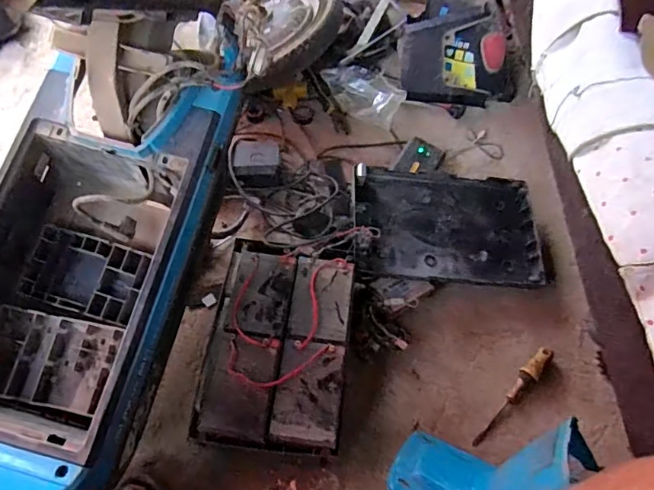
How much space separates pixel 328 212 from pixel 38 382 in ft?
1.89

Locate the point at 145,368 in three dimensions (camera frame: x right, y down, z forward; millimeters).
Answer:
(-246, 167, 659)

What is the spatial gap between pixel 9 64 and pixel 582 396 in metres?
1.47

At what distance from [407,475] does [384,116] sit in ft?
2.45

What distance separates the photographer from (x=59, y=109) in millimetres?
698

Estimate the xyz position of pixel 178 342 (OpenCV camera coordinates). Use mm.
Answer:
(-262, 173, 864)

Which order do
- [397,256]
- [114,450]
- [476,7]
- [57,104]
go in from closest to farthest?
[114,450] → [57,104] → [397,256] → [476,7]

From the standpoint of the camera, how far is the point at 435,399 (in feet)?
2.75

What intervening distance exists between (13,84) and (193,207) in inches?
31.74

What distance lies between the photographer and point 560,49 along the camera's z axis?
938 millimetres

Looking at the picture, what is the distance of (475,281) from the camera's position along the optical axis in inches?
36.80

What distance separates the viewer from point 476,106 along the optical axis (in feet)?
3.93

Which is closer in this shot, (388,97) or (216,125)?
(216,125)

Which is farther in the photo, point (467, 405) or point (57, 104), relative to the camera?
point (467, 405)

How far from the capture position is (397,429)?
812 millimetres

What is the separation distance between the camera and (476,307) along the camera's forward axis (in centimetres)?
92.5

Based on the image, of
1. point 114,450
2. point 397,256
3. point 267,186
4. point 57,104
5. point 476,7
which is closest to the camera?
point 114,450

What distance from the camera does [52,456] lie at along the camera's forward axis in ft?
1.88

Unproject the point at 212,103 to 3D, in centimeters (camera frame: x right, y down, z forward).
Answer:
(-16.5, -20.5, 70.9)

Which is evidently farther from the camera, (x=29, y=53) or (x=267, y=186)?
(x=29, y=53)

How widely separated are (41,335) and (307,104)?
742 mm

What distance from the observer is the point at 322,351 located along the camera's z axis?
0.76m

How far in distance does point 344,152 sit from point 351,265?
0.33 metres
